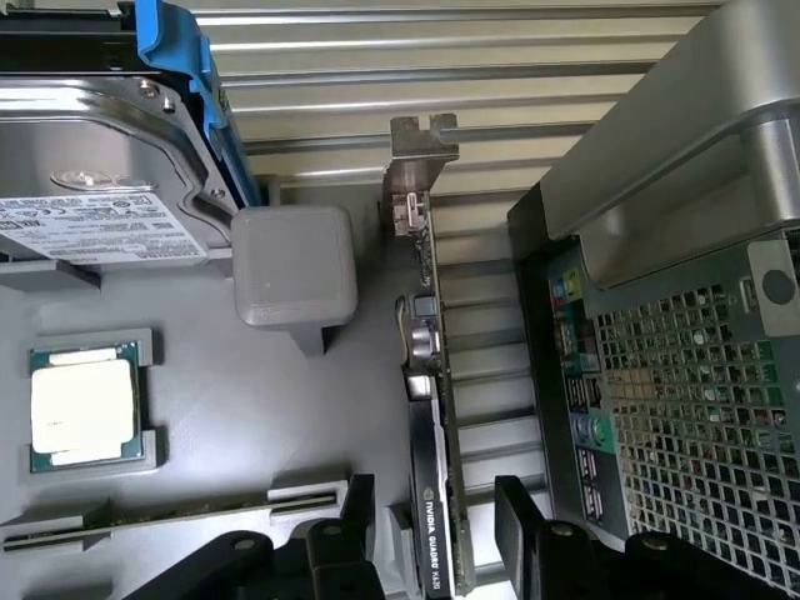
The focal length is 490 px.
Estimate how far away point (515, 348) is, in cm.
26.9
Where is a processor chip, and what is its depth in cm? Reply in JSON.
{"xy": [81, 405], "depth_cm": 21.6}
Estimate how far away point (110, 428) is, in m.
0.217
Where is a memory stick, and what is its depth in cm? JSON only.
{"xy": [175, 520], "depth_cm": 20.5}
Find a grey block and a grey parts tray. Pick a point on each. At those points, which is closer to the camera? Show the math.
Grey block: pixel (294, 269), depth: about 11.4 cm
Grey parts tray: pixel (250, 413), depth: about 24.0 cm
Compare the depths: 11.4 < 24.0
Closer to the camera: grey block
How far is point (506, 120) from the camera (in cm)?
29.3
